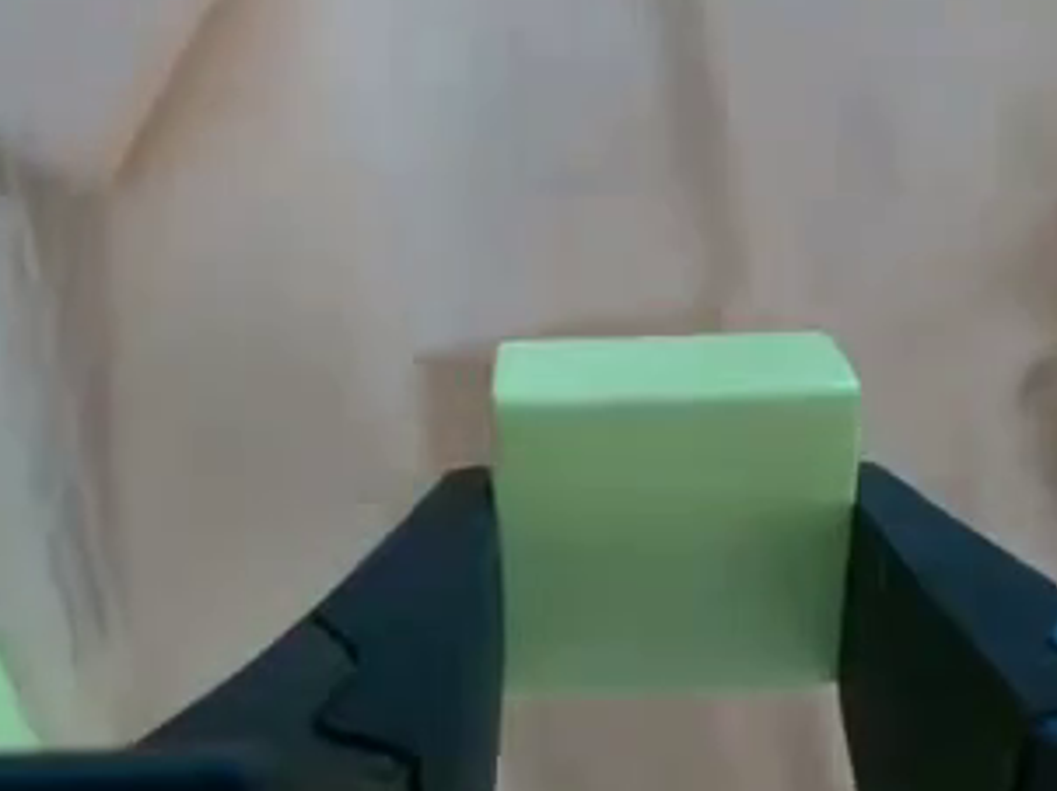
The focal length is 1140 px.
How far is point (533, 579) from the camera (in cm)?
10.2
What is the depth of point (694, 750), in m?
0.15
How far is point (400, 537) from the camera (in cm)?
9.0
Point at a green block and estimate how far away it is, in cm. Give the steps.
Pixel: (677, 442)
Edge pixels: (674, 340), (684, 687)
Apparent size = sqrt((684 - 674)**2 + (687 - 340)**2) = 347 px
True size ~ 3.1 cm
Distance from the camera = focal length * true size / apparent size = 1140 * 3.1 / 347 = 10.2 cm
